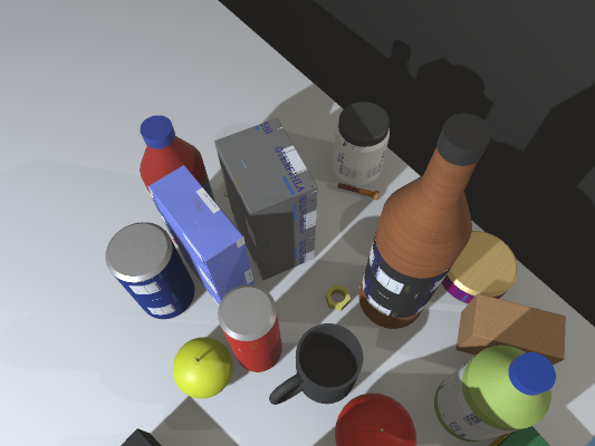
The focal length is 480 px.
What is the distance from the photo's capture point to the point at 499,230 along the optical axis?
3.359 feet

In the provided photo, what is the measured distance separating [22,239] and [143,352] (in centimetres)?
23.1

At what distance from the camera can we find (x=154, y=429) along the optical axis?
504 mm

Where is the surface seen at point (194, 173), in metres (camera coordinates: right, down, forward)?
(-0.105, -0.050, 0.493)

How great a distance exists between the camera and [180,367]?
48.3 cm

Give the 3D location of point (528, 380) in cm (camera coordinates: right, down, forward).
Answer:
(17.3, 11.8, 36.1)

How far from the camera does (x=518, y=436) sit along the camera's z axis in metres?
0.463

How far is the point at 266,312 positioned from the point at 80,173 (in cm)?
39.2

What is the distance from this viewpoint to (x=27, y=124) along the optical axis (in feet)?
2.335

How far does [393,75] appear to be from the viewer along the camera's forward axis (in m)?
1.012

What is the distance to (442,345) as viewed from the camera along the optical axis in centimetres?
54.6

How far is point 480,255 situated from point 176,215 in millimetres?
348

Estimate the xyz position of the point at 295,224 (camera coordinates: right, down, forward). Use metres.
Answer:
(-0.002, 0.002, 0.503)

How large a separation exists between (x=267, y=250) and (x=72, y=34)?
56.0cm

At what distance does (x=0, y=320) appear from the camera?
0.564 metres

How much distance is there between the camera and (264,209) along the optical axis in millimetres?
450
